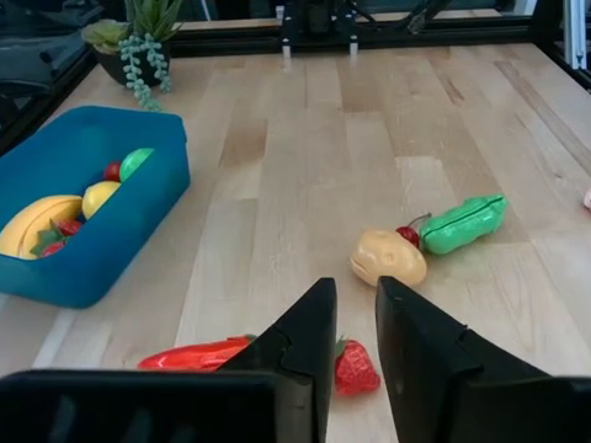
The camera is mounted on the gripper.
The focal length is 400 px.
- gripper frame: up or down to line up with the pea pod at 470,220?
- Down.
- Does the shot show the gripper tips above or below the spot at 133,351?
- Above.
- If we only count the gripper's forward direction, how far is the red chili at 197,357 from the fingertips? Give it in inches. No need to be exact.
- 4 in.
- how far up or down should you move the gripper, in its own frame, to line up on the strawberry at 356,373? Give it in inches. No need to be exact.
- Down by 4 in.
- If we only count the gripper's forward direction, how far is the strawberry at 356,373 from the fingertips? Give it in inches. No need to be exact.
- 4 in.
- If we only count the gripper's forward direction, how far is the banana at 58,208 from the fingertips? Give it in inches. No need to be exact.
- 9 in.
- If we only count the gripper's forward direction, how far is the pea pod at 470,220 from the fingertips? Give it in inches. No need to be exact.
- 8 in.
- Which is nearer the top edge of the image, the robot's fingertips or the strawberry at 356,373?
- The robot's fingertips.
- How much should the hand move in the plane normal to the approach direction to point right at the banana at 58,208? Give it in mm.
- Left by 235 mm, down by 47 mm.
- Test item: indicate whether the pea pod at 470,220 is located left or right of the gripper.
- Right.
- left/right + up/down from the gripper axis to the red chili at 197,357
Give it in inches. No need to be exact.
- Left by 3 in, down by 4 in.
